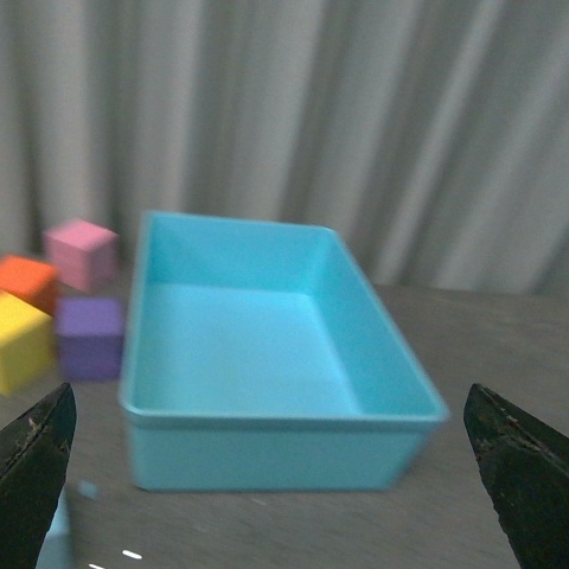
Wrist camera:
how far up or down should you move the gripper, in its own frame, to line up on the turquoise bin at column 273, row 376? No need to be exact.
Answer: You'd move 26 centimeters down.
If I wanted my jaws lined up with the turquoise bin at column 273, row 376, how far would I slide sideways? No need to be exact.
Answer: From here, 5 centimeters to the right.
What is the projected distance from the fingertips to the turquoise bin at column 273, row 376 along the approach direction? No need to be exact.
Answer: 32 centimeters along the approach axis.
